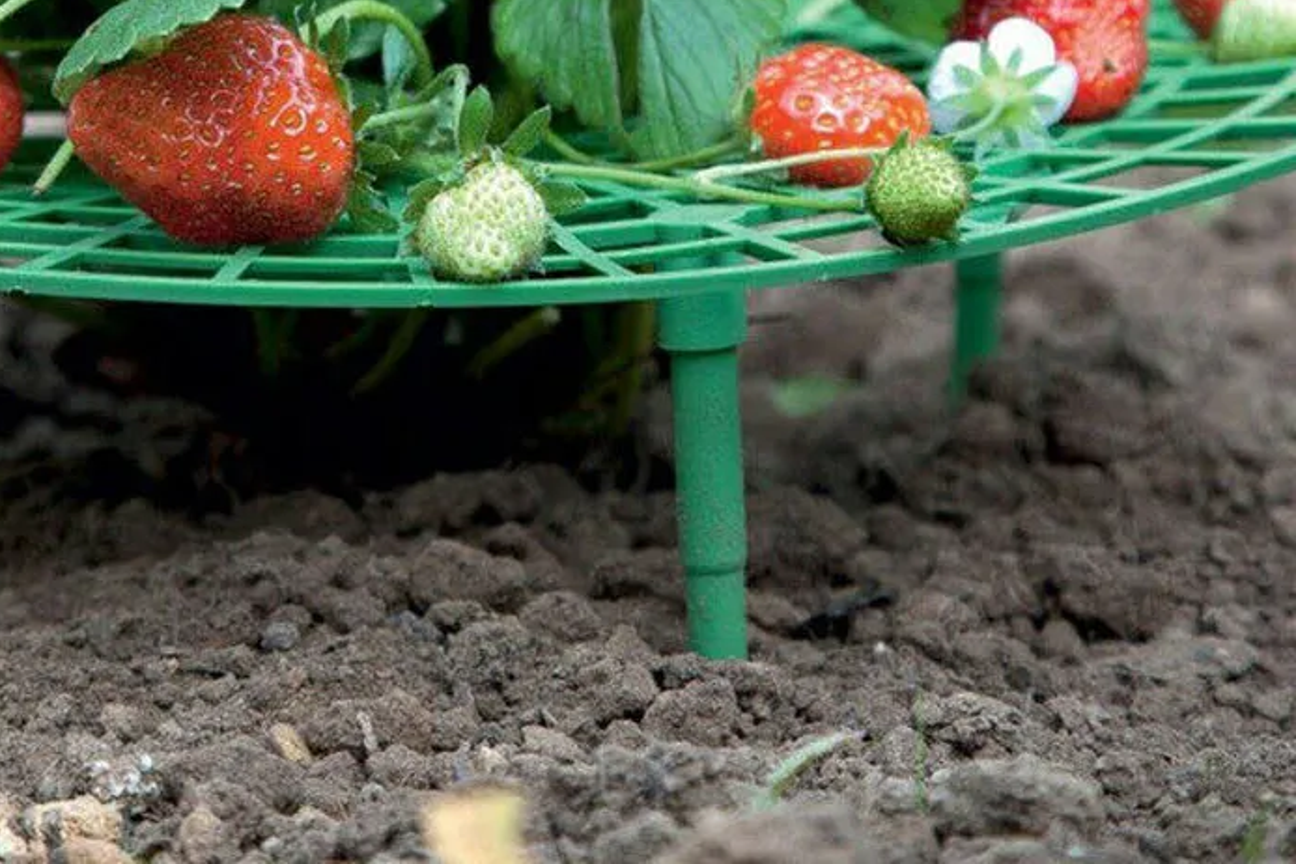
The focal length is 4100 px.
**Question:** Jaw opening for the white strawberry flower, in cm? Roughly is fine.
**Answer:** Approx. 2cm.

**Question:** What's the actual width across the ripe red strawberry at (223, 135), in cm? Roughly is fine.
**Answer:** Approx. 3cm.

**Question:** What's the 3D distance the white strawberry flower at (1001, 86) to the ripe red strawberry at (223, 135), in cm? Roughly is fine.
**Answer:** Approx. 12cm.

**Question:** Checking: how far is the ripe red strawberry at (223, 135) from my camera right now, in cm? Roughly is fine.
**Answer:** Approx. 59cm.

